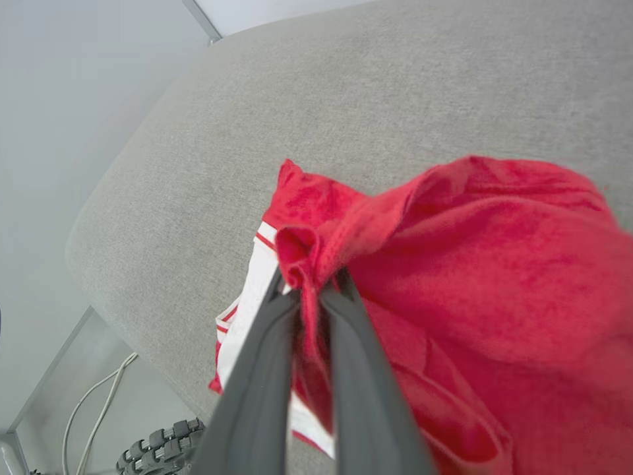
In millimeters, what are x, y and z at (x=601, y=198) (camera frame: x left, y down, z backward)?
(-151, -21, -170)

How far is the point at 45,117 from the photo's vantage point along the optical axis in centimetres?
69.7

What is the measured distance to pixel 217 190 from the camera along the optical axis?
13.23 inches

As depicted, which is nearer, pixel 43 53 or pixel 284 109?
pixel 284 109

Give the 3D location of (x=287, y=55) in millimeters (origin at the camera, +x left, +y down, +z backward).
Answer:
(37, -235, -412)

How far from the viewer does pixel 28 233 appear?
0.73 metres

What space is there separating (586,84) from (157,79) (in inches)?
36.79

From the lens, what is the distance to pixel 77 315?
0.79 metres

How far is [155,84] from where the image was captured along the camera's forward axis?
84.3 centimetres

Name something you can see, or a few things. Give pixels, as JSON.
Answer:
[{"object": "red-and-white jersey garment", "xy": [479, 278]}]

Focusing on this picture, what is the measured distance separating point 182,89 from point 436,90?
43.2cm

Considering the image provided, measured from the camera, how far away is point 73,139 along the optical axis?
0.75 m

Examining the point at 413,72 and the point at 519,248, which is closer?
the point at 519,248

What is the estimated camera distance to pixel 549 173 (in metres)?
0.17

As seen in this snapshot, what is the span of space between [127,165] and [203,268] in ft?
0.94

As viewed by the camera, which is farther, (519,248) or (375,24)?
(375,24)

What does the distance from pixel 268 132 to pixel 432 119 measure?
167 millimetres

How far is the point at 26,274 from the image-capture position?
2.420ft
